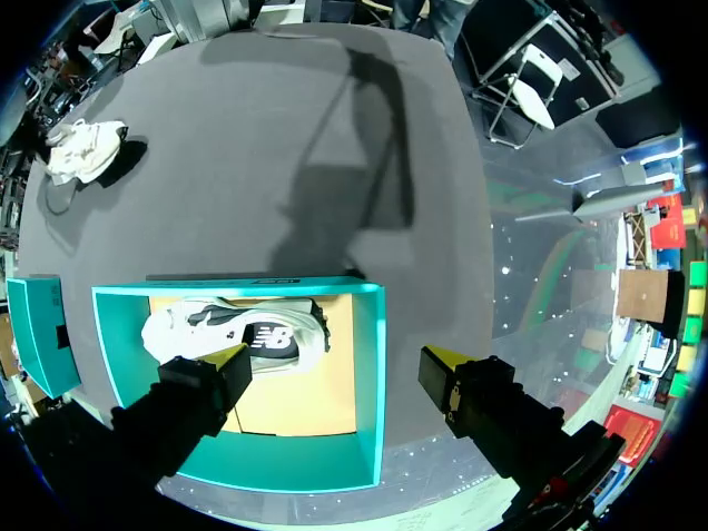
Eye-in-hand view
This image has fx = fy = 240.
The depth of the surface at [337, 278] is thirty centimetres.
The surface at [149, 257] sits thirty centimetres from the camera.
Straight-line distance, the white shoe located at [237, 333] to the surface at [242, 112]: thirty-seven centimetres.
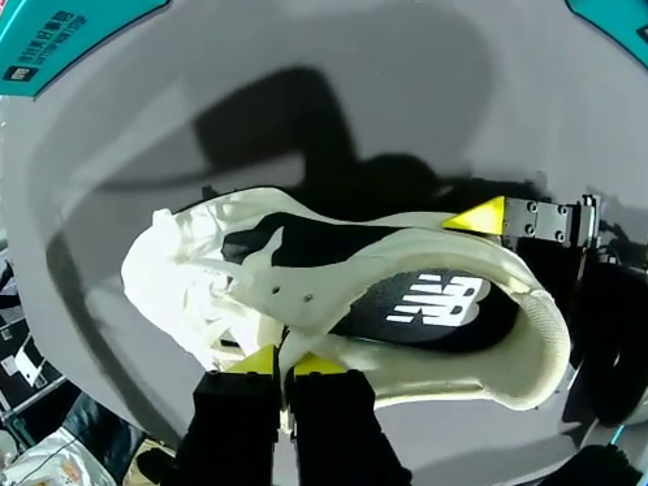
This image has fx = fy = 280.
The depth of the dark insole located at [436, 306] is fourteen centimetres.
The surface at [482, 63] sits fourteen centimetres from the camera.
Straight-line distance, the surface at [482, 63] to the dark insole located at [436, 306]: seventeen centimetres.
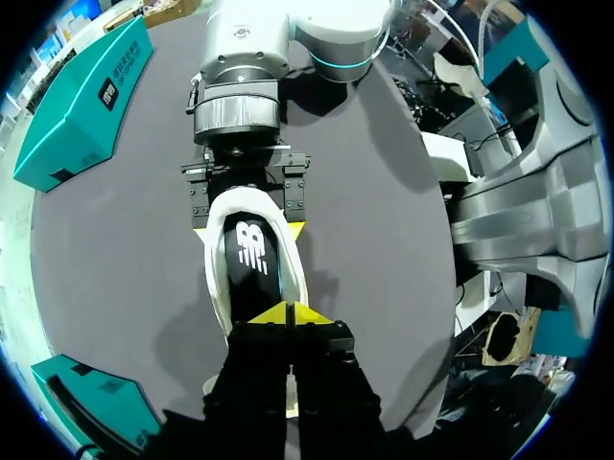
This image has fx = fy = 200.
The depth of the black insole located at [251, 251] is twenty-one centimetres.
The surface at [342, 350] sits seven centimetres from the camera.
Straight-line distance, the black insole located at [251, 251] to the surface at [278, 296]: six centimetres.
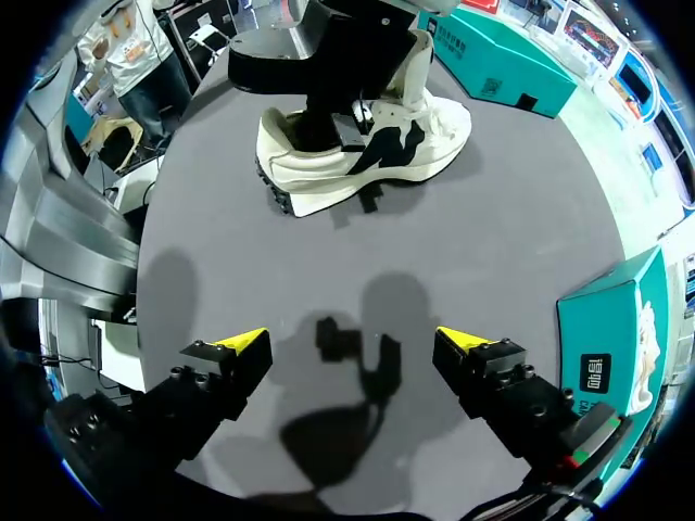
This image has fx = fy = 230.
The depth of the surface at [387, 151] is twenty-two centimetres.
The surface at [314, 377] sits twenty-one centimetres from the camera.
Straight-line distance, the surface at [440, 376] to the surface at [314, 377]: thirteen centimetres.
